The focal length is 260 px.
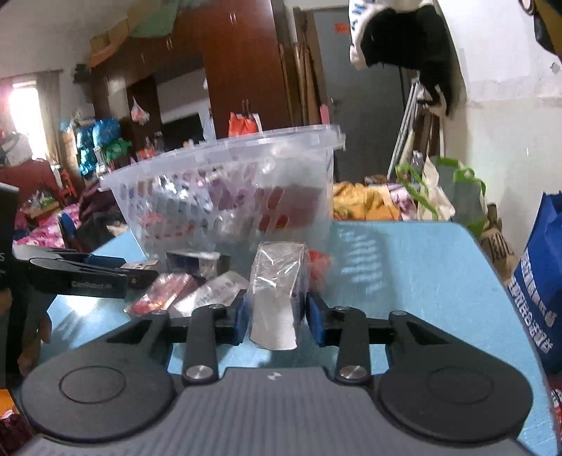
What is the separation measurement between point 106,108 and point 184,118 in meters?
1.211

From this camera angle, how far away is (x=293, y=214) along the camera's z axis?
23.0cm

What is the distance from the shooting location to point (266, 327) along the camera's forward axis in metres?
0.117

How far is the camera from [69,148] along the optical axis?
8.190ft

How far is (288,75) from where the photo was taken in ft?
6.807

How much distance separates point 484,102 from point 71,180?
13.229 feet

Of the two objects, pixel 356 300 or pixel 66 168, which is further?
pixel 66 168

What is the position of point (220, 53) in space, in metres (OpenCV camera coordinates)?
(-0.557, -1.723, 2.014)

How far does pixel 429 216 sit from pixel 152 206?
67.0 cm

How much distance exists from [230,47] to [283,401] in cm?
265.8

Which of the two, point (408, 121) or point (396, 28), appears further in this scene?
point (408, 121)

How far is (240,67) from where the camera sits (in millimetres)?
2040

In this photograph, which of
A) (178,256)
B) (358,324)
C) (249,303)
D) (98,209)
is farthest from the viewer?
(98,209)

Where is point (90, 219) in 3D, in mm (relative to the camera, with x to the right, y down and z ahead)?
(-778, -61, 880)

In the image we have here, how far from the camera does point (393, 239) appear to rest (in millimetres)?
284

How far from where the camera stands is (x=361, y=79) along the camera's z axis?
2.078 m

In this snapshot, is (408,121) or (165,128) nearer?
(408,121)

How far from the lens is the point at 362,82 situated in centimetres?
209.0

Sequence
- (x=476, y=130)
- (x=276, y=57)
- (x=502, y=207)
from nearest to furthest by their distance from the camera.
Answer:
(x=502, y=207) → (x=476, y=130) → (x=276, y=57)

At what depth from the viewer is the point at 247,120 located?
2.206m

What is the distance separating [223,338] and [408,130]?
5.883 ft

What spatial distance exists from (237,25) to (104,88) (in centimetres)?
200.2

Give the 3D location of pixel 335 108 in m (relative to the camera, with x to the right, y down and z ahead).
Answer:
(0.549, -1.212, 2.267)
